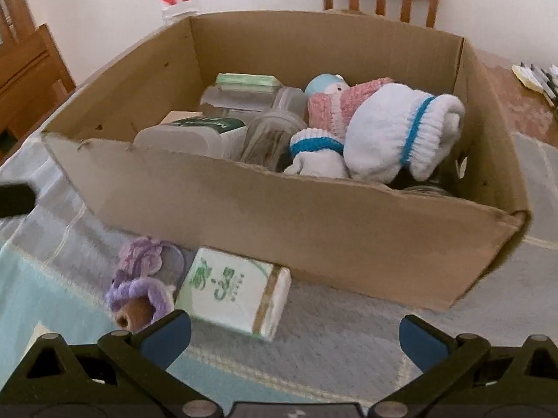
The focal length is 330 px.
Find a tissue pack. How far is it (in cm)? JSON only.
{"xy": [233, 292], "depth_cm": 19.0}
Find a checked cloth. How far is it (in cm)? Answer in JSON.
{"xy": [351, 346], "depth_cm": 18.7}
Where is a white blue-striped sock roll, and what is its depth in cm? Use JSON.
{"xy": [399, 133], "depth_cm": 17.3}
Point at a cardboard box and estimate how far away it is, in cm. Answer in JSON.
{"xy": [290, 220], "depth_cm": 15.1}
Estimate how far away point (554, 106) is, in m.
0.352
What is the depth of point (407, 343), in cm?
12.4
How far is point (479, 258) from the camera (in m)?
0.135
